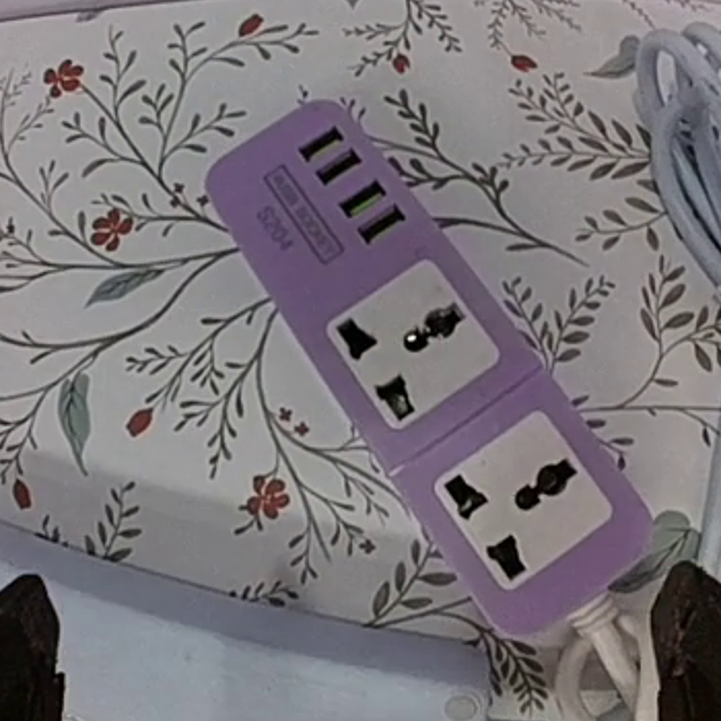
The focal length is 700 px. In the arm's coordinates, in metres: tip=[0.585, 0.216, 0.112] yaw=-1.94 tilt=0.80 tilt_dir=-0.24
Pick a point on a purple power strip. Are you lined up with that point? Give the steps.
Purple power strip: pixel (501, 472)
Going straight down, the gripper lands at: (399, 567)
Offset right in the picture ~ 0.028 m
Offset up in the picture ~ 0.025 m
Picture right, in the arm's axes = (cos(yaw), sin(yaw)) = (cos(-1.94), sin(-1.94)) = (-0.361, -0.933)
Picture up, in the arm's axes = (-sin(yaw), cos(yaw)) = (0.933, -0.361)
Move = offset right * picture right + offset up * picture up = 0.028 * (-0.361, -0.933) + 0.025 * (0.933, -0.361) = (0.013, -0.035) m
New position = tip + move = (0.585, 0.216) + (0.013, -0.035) = (0.598, 0.181) m
Distance to move = sqrt(0.013**2 + (-0.035)**2) = 0.037 m
Lined up (within 0.02 m)? 0.037 >= 0.02, so no
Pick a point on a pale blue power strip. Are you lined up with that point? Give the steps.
Pale blue power strip: pixel (186, 668)
Going straight down, the gripper lands at: (399, 567)
Offset right in the picture ~ -0.052 m
Offset up in the picture ~ -0.026 m
Picture right, in the arm's axes = (cos(yaw), sin(yaw)) = (cos(-1.94), sin(-1.94)) = (-0.361, -0.933)
Picture up, in the arm's axes = (-sin(yaw), cos(yaw)) = (0.933, -0.361)
Move = offset right * picture right + offset up * picture up = -0.052 * (-0.361, -0.933) + (-0.026) * (0.933, -0.361) = (-0.005, 0.058) m
New position = tip + move = (0.585, 0.216) + (-0.005, 0.058) = (0.580, 0.274) m
Distance to move = sqrt((-0.005)**2 + 0.058**2) = 0.058 m
Lined up (within 0.02 m)? 0.058 >= 0.02, so no
